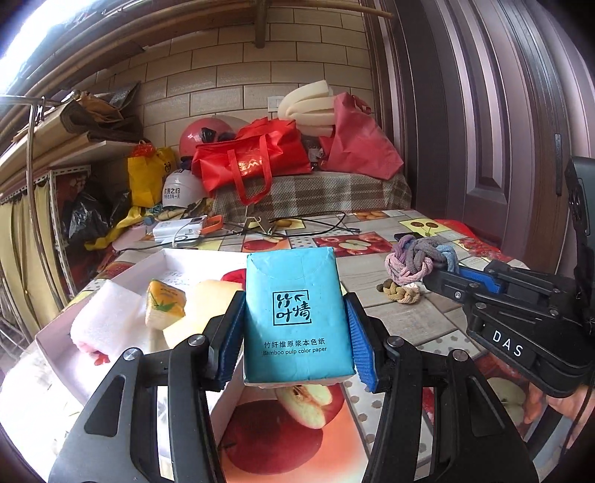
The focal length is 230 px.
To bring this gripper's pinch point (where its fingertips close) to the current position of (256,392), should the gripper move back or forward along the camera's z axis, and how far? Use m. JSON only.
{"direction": "forward", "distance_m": 0.034}

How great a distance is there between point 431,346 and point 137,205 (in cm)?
104.2

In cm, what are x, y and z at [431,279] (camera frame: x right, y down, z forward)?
(10.2, 2.7, 14.7)

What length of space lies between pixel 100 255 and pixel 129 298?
952 millimetres

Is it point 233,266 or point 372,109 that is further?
point 372,109

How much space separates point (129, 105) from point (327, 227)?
1165mm

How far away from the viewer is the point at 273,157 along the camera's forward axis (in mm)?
702

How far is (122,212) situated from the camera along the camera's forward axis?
0.755 metres

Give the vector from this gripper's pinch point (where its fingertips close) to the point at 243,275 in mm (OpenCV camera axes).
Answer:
(-62, 4, 142)

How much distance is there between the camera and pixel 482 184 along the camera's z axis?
60.6 centimetres

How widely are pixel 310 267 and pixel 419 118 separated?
897 millimetres

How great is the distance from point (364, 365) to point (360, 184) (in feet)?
2.488

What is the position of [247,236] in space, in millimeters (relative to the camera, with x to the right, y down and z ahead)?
(-116, -16, 560)

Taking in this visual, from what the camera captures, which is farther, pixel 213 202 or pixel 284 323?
pixel 213 202

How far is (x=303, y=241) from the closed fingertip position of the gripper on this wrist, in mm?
384

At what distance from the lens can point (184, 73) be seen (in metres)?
0.829

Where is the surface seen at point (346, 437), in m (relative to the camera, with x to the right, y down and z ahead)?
(0.038, 0.142, 0.119)

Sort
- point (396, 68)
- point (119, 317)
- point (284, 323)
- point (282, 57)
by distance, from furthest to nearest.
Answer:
point (282, 57) > point (396, 68) > point (119, 317) > point (284, 323)

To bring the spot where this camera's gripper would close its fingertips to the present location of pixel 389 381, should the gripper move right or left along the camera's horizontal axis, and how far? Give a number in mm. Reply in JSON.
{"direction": "right", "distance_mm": 32}

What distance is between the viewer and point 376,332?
8.3cm

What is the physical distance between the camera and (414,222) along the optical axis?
1.942 ft

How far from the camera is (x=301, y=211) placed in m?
0.794

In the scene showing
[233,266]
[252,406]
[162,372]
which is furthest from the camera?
[233,266]

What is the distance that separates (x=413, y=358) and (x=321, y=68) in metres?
1.272

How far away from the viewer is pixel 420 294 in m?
0.290

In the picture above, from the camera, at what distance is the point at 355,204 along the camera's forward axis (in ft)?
2.564

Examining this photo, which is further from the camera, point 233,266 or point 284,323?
point 233,266
